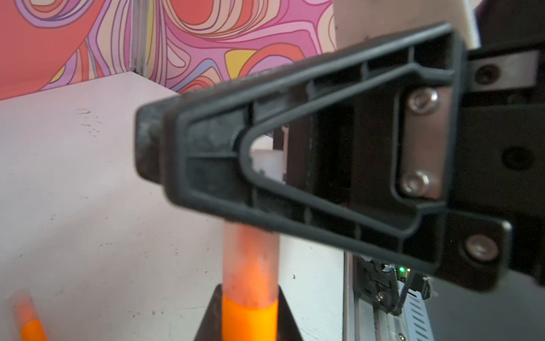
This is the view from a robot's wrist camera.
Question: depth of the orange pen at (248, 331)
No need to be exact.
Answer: approximately 66 millimeters

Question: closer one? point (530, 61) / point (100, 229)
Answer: point (530, 61)

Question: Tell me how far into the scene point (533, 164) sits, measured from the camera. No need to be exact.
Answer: approximately 75 millimeters

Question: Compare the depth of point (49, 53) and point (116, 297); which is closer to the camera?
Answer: point (116, 297)

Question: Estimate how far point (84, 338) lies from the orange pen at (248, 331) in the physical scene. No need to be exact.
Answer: approximately 265 millimeters

